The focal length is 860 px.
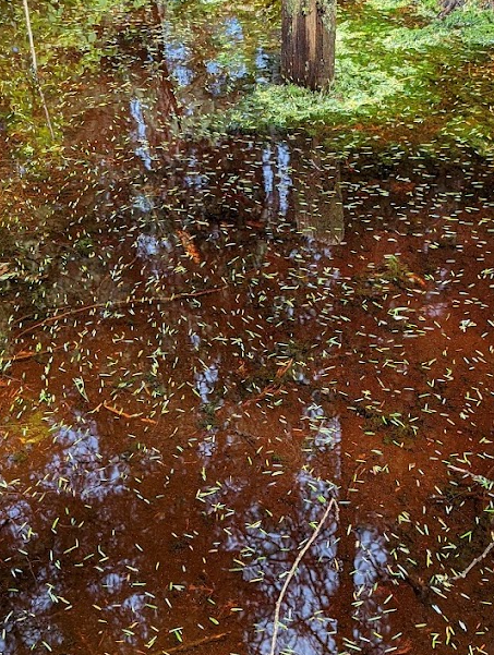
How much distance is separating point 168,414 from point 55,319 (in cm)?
82

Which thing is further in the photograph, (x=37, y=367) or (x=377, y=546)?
(x=37, y=367)

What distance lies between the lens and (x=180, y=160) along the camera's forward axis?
191 inches

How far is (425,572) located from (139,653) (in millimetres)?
859

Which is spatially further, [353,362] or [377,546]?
[353,362]

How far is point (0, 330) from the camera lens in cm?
365

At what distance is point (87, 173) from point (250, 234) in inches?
44.2

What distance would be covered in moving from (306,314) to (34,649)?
69.1 inches

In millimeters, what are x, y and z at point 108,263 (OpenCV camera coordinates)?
(-638, -297, 4041)

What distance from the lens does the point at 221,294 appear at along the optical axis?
3.78m

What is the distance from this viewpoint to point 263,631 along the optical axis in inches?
93.8

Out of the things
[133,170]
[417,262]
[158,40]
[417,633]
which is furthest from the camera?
[158,40]

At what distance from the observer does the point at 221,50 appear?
6206 millimetres

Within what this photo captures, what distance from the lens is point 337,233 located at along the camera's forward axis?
4141 mm

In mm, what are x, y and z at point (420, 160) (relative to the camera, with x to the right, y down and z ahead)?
(968, -927, 4720)

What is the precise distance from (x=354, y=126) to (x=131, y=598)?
3426 mm

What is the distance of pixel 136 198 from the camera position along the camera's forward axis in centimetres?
453

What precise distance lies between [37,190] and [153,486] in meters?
2.33

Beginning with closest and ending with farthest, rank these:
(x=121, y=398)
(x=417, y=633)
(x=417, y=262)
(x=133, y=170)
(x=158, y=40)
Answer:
(x=417, y=633) < (x=121, y=398) < (x=417, y=262) < (x=133, y=170) < (x=158, y=40)

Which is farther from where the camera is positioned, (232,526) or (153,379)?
(153,379)

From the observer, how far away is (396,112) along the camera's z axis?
5.23 m

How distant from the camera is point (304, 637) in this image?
2360mm

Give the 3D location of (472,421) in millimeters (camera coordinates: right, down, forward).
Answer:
(814, 338, 3021)
